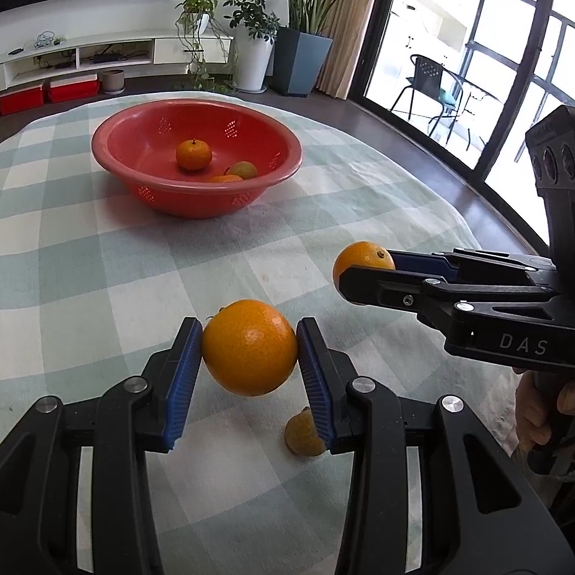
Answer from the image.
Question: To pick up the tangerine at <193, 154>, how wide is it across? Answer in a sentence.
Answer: The width of the tangerine at <193, 154> is 3.8 cm.

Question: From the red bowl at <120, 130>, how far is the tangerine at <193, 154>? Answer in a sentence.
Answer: Measured in 3D, the distance from the red bowl at <120, 130> to the tangerine at <193, 154> is 8.0 cm.

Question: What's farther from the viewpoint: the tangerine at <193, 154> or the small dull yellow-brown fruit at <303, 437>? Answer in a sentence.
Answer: Of the tangerine at <193, 154> and the small dull yellow-brown fruit at <303, 437>, the one sitting further away is the tangerine.

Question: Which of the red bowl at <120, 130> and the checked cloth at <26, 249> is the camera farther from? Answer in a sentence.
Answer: Of the two, the red bowl at <120, 130> and the checked cloth at <26, 249>, the farther is the red bowl.

